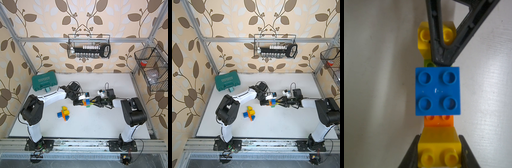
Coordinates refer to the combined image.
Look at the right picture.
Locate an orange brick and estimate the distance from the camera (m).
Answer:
(438, 120), 0.099 m

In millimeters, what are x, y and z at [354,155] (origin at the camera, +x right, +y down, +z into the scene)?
(-114, 105, 172)

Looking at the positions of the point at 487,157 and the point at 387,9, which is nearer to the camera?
the point at 487,157

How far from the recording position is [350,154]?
17.3 centimetres

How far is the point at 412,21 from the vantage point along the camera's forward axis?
0.175 metres

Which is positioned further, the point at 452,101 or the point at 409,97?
the point at 409,97

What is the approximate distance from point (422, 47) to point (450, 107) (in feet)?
0.173

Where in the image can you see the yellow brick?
(439,149)

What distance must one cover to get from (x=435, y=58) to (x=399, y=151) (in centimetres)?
15.5

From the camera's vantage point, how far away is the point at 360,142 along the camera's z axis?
0.172 metres

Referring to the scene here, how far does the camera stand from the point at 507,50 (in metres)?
0.153

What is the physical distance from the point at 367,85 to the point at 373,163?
4.49 inches

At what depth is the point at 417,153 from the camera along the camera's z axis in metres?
0.074

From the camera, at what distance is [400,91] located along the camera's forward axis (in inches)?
6.69

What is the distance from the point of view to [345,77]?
18.2 cm

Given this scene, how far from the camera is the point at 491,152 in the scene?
147 millimetres

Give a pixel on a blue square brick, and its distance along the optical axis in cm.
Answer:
(437, 91), 7.4 cm

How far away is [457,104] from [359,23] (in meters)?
0.209

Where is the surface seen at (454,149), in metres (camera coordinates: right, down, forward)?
(0.020, 0.045, 0.071)

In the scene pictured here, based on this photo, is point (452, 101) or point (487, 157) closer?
point (452, 101)
